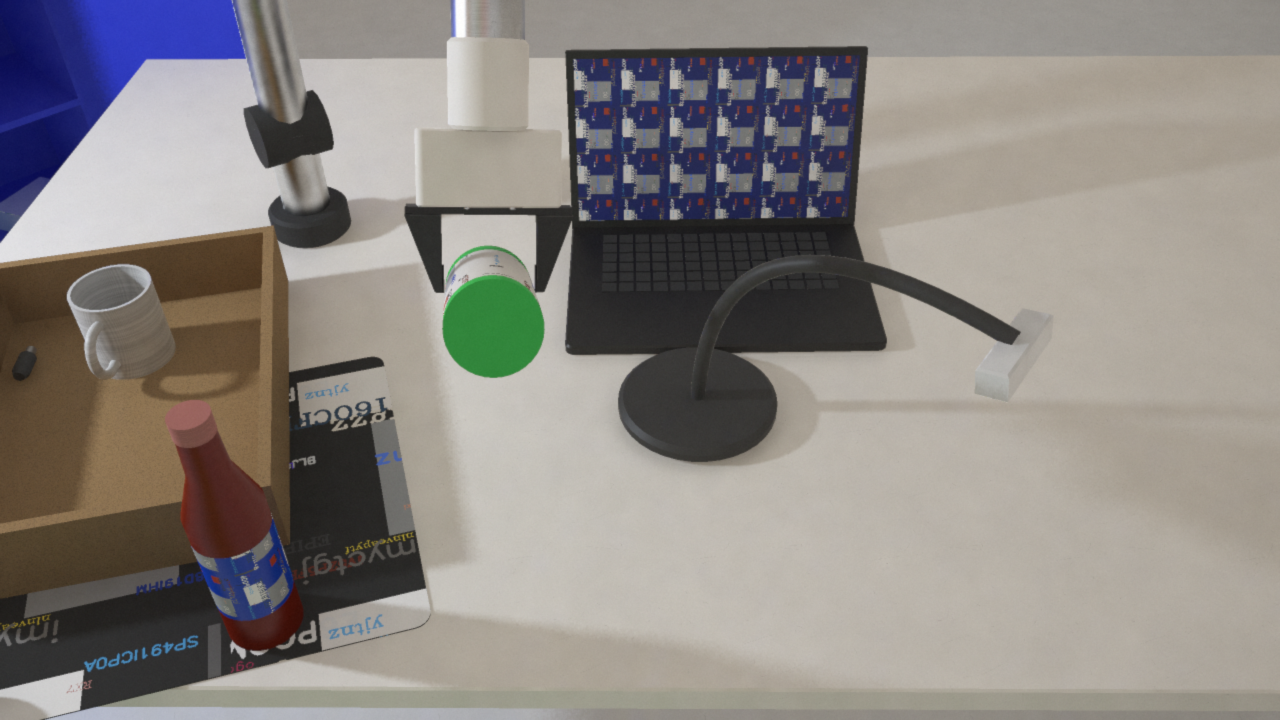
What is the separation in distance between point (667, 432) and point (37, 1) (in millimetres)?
1481

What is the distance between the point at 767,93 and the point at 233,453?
69.0 cm

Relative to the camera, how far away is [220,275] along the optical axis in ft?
3.98

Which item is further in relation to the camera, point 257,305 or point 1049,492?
point 257,305

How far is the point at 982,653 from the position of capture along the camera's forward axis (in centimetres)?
86.7

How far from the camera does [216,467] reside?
2.506 feet

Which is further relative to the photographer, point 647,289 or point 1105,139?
point 1105,139

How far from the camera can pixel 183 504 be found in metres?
0.79

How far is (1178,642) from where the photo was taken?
873mm

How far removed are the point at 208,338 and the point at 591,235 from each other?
44.1cm

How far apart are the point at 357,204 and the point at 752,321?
0.54 metres

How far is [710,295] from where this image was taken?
1.21 meters

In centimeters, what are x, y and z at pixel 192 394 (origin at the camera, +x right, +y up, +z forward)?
(-45.0, -3.5, 110.0)

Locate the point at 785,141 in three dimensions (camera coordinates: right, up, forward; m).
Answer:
(0.168, 0.253, 1.266)

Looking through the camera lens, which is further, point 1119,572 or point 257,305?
point 257,305

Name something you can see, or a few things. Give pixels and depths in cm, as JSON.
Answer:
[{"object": "bottle", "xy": [233, 535], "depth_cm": 78.7}, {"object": "laptop", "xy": [715, 198], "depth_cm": 129.4}]

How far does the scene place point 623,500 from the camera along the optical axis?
0.99m

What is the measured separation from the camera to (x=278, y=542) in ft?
2.75
